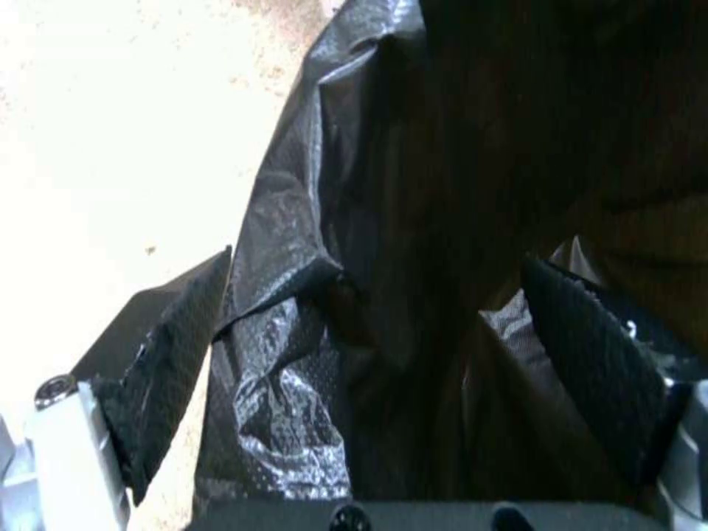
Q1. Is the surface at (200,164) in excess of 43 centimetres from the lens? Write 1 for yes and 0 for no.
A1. 0

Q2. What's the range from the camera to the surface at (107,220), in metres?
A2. It's roughly 0.321 metres from the lens.

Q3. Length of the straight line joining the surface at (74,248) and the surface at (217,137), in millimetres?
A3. Around 148 millimetres.

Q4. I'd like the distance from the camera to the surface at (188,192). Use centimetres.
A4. I'd estimate 32.2 centimetres.

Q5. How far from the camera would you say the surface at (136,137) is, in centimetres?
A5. Maybe 33.2 centimetres.

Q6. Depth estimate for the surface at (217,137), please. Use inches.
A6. The depth is 13.0 inches.

